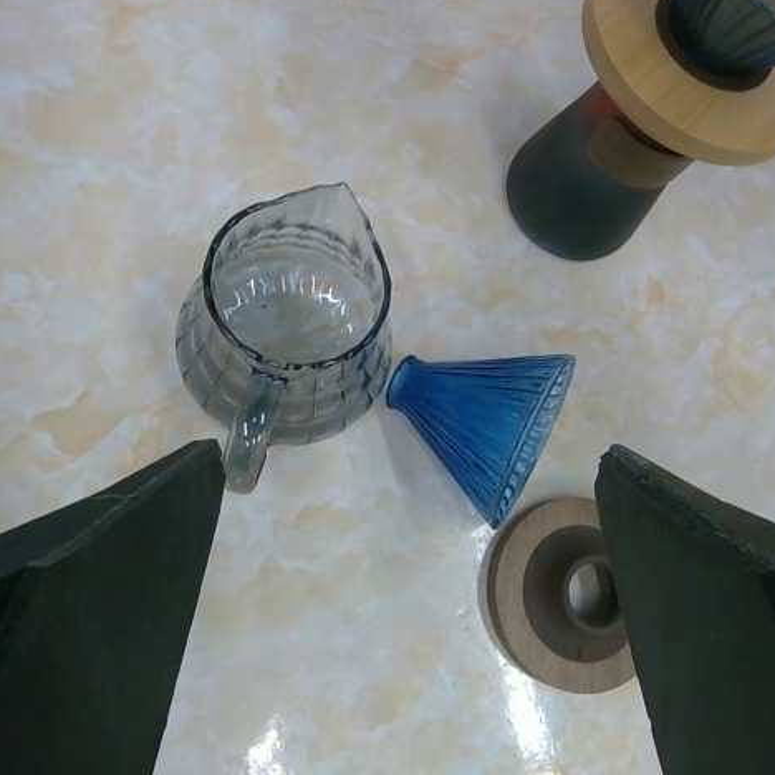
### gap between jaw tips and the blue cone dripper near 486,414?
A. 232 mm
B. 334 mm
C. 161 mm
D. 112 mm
C

